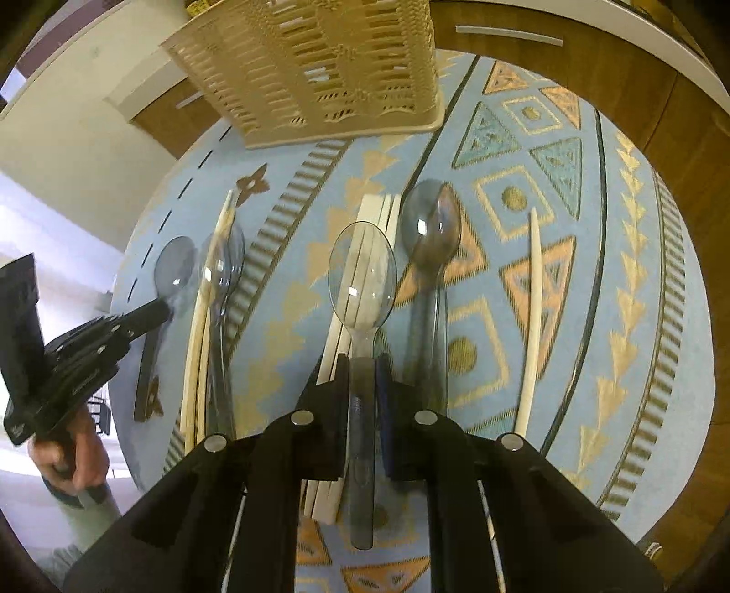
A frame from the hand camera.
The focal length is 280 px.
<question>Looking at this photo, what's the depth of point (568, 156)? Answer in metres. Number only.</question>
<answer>0.146</answer>
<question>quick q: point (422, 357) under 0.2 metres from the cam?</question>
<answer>Yes.</answer>
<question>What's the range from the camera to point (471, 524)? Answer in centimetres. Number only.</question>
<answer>3.7</answer>
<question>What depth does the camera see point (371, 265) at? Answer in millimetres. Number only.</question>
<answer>147</answer>
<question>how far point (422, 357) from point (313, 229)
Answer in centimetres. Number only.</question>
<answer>10.6</answer>
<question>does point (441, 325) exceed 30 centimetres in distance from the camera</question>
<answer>No.</answer>
